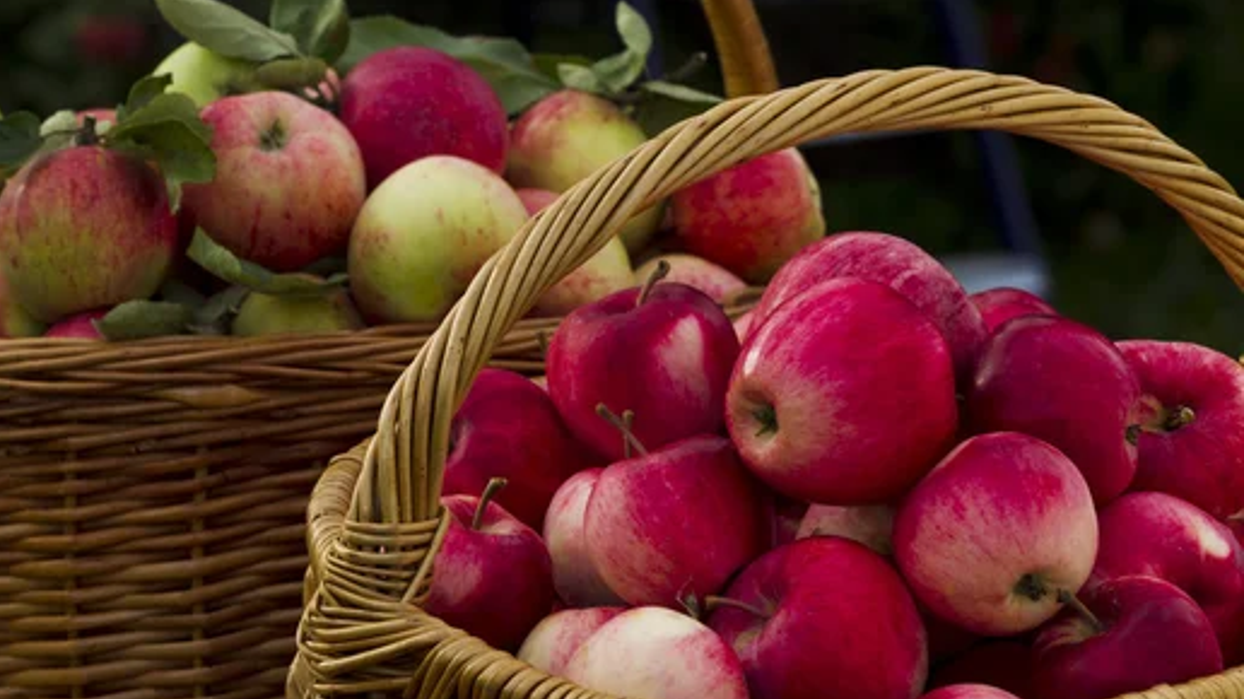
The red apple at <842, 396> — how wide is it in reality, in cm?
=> 6.7 centimeters
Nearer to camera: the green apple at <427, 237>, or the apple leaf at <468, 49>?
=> the green apple
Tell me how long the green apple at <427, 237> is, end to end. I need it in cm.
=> 6.9 centimeters
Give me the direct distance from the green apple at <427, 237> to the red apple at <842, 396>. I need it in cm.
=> 24.7 centimeters
